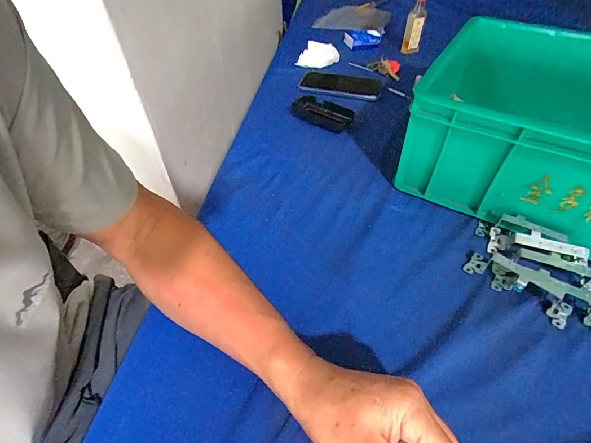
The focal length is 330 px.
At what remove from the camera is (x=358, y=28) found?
2.658 feet

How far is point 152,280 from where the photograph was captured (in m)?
0.325

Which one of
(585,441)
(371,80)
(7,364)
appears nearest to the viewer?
(7,364)

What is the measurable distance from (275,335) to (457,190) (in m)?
0.307

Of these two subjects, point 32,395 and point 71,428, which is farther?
point 71,428

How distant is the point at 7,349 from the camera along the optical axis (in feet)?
0.733

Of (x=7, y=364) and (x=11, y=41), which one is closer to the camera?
(x=11, y=41)

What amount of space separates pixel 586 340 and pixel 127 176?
0.472m

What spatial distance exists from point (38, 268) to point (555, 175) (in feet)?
1.584

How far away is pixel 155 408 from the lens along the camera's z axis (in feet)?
1.197

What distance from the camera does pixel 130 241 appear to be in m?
0.329

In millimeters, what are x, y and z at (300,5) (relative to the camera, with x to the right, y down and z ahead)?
(20, -881, 1363)

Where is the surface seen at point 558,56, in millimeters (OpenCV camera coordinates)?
(365, -230, 463)

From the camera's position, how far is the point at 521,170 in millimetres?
368

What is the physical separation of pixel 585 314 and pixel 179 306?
41.1cm

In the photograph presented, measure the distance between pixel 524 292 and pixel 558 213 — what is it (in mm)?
100

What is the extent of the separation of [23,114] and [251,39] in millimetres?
1220

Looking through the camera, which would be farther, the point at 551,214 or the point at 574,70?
the point at 574,70

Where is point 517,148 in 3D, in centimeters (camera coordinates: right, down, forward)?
(23.5, -7.7, 35.2)

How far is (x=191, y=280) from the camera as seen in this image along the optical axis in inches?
12.33

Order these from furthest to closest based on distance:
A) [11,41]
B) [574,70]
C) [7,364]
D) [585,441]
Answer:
[574,70], [585,441], [7,364], [11,41]

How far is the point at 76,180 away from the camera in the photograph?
255 mm

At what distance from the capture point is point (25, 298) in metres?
0.239
